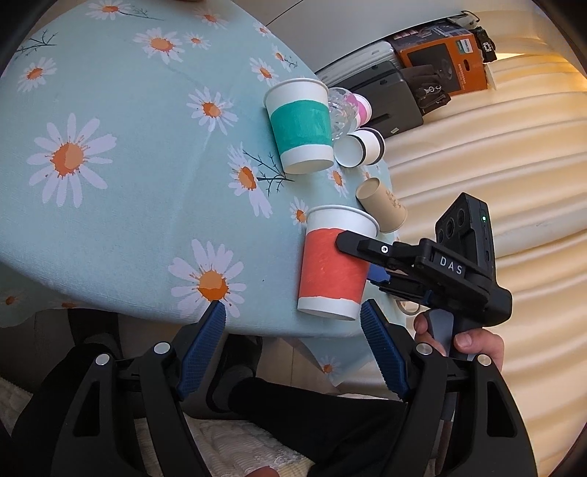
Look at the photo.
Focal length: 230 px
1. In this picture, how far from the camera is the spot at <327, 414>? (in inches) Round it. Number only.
13
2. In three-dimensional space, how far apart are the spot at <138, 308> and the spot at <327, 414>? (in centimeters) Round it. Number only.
37
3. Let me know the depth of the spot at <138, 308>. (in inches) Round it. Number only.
4
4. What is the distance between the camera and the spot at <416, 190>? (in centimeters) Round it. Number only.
106
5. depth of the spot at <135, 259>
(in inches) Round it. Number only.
4
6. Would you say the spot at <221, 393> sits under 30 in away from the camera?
Yes
